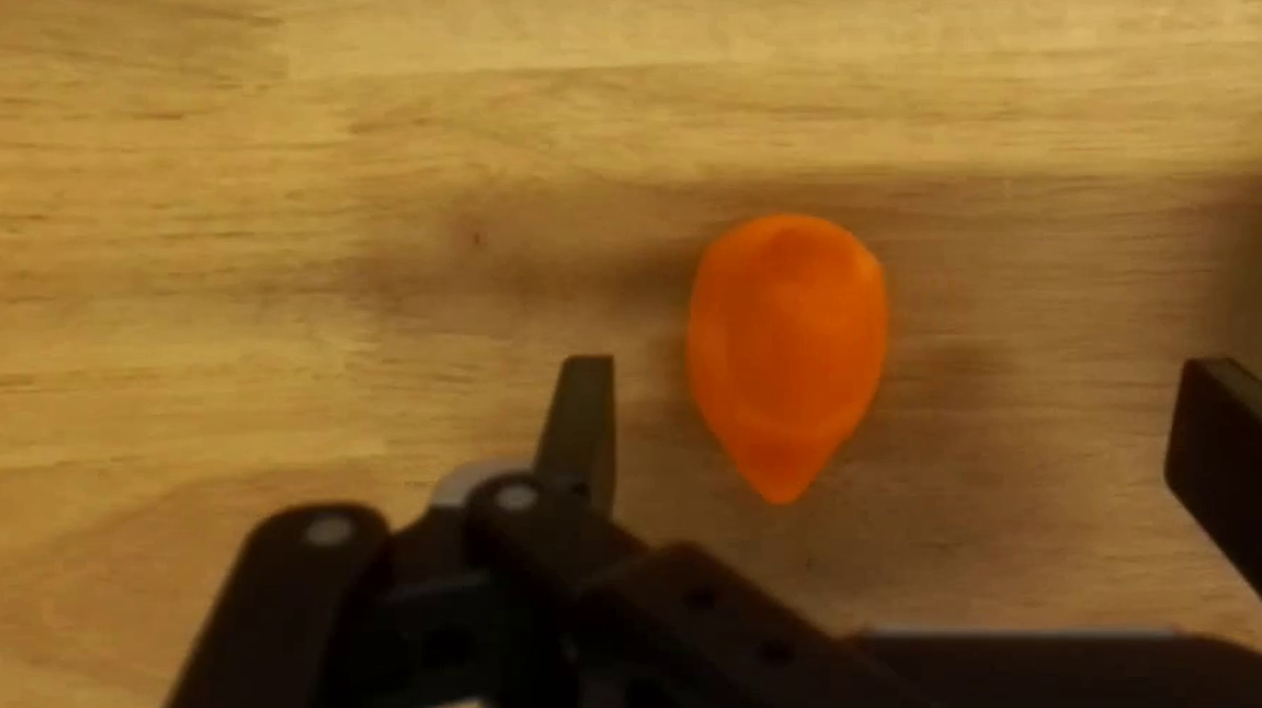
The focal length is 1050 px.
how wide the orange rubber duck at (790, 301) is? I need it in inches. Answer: About 1.4 inches across.
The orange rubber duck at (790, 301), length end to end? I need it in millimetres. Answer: My estimate is 53 millimetres.
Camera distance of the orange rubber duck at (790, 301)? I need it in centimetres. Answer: It's about 18.0 centimetres away.
